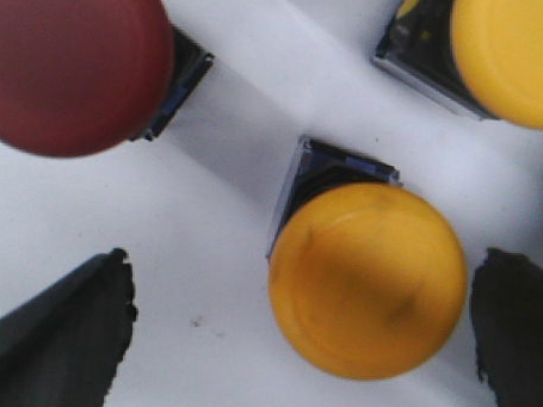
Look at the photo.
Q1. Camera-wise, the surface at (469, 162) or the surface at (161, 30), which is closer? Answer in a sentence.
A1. The surface at (161, 30) sits closer.

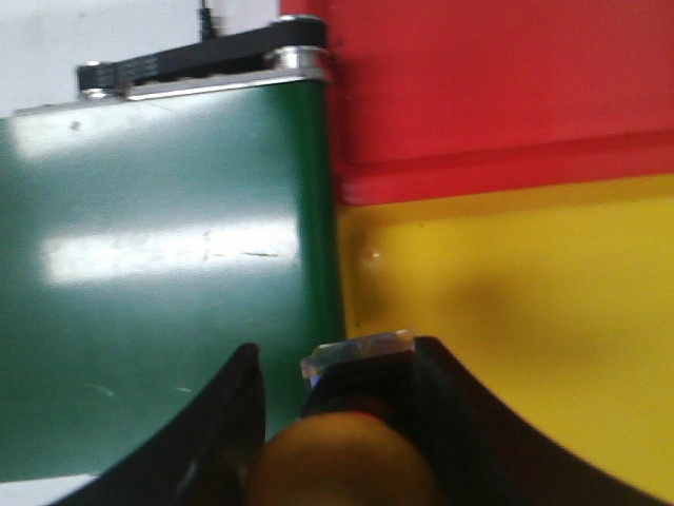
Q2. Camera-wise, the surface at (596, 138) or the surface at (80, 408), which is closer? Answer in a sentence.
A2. The surface at (80, 408) sits closer.

